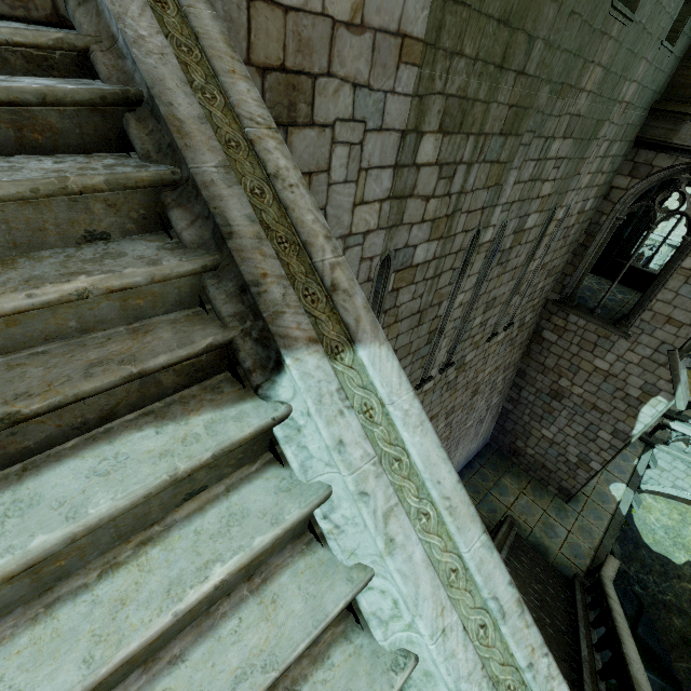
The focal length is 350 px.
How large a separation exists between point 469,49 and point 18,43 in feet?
12.1

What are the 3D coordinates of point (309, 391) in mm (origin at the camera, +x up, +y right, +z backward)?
(-188, -148, -1413)

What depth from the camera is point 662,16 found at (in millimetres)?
6023

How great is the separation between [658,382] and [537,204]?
7.68 meters

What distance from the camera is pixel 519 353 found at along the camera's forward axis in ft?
41.8

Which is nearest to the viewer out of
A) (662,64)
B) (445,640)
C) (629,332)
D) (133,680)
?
(133,680)

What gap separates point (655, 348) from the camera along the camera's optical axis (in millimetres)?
10109

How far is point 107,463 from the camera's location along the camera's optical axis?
119 cm

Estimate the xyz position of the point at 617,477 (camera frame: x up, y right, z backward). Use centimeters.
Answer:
(-585, 1201, -1528)

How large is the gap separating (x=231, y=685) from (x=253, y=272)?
145 cm

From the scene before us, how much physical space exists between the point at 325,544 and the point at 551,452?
15142 mm

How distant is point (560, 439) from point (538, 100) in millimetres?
12306

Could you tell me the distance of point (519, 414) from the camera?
46.5ft

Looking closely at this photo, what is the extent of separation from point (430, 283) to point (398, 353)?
137 centimetres

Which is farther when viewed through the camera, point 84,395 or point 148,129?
point 148,129

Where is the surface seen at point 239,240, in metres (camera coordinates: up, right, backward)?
(0.45, -0.45, -1.47)

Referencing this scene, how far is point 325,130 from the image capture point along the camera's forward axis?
2.88m

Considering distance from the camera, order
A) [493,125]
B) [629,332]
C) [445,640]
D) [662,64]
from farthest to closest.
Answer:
[629,332], [662,64], [493,125], [445,640]

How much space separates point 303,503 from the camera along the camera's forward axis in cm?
140

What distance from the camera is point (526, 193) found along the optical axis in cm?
620

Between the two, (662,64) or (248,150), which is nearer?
(248,150)

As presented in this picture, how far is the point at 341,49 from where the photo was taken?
2605 millimetres

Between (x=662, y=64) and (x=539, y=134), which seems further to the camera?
(x=662, y=64)
